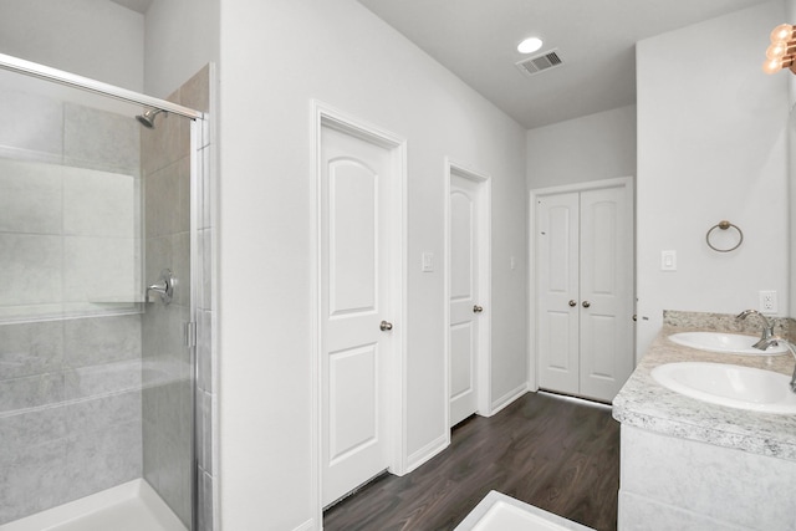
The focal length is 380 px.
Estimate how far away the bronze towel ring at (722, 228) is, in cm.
218.9
